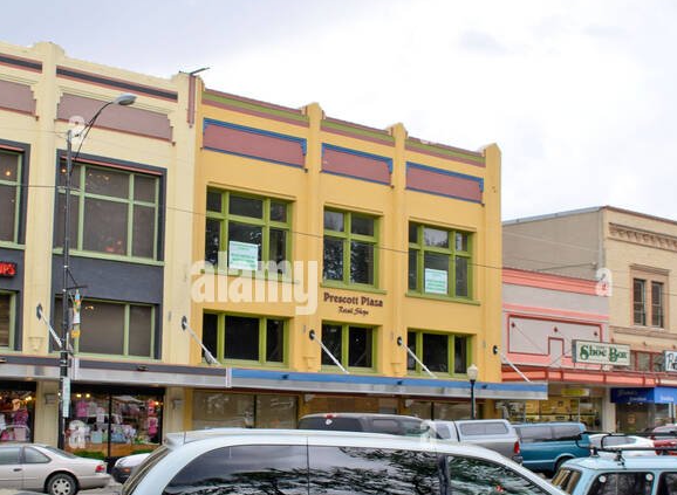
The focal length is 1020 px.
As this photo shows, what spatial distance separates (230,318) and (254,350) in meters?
1.35

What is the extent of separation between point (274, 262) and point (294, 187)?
267 centimetres

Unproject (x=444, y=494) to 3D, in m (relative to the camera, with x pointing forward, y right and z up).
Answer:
(8.40, 0.88, -2.04)

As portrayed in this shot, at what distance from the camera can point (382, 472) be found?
843 cm

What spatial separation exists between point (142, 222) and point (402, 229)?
33.4 feet

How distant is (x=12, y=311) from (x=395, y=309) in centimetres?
1399

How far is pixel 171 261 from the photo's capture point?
3175cm

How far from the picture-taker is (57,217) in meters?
29.9

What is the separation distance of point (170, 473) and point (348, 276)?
28089 millimetres

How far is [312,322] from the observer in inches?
1365

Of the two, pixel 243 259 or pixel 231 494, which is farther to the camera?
pixel 243 259

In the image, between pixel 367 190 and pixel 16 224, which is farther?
pixel 367 190

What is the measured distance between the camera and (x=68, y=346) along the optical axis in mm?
27045

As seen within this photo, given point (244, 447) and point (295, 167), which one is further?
point (295, 167)

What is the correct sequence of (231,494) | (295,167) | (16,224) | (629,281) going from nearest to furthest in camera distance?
(231,494), (16,224), (295,167), (629,281)

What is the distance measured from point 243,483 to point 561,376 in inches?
1375

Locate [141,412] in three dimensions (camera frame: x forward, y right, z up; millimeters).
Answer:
(30835, -6081, -5083)

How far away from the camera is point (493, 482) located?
856 centimetres

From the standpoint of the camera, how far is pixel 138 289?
102 ft

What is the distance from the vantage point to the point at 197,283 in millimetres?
32265

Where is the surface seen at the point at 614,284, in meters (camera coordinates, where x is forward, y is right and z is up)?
(45.45, 11.90, -1.69)

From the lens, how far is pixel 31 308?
93.7 feet

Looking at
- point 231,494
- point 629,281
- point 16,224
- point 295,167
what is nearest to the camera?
point 231,494
